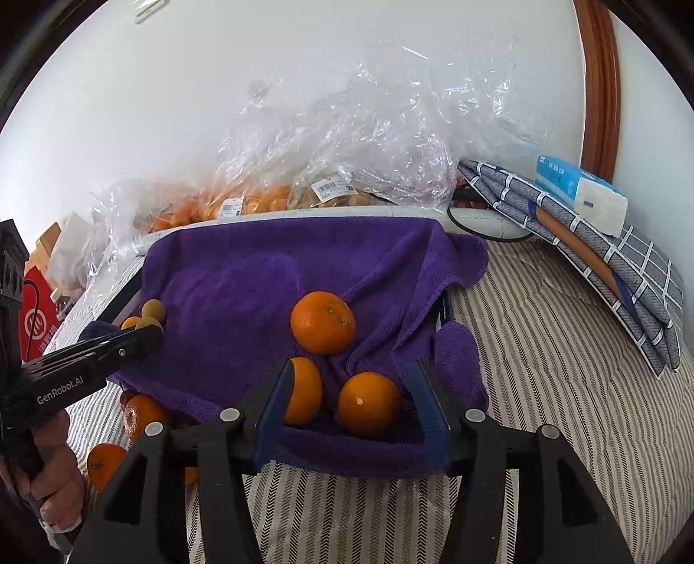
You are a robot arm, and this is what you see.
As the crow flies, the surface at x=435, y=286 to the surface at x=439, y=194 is 0.13 m.
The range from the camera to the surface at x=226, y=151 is 0.37 m.
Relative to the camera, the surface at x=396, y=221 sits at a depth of 0.24 m.
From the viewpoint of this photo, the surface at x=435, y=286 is 0.17 m away.
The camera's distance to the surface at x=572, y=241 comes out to 0.18 m.
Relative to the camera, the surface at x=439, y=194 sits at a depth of 0.25 m.
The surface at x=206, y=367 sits 0.17 m from the camera.
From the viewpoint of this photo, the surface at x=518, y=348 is 0.16 m away.
